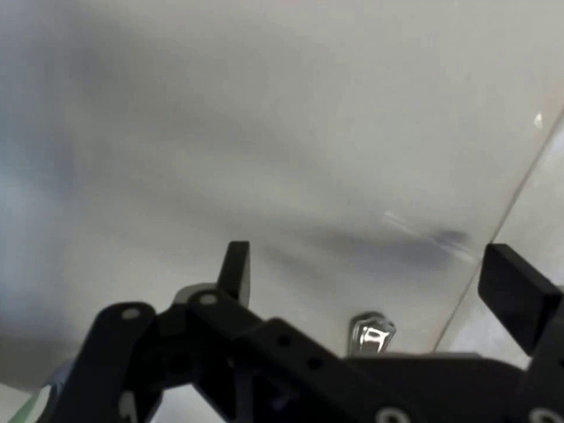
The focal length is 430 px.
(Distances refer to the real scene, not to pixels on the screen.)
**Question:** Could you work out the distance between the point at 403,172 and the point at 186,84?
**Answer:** 87 millimeters

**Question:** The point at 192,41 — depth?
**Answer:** 151 millimeters

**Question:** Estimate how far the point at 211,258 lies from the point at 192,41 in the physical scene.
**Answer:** 94 millimeters

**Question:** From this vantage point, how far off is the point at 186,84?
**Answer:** 159 millimeters

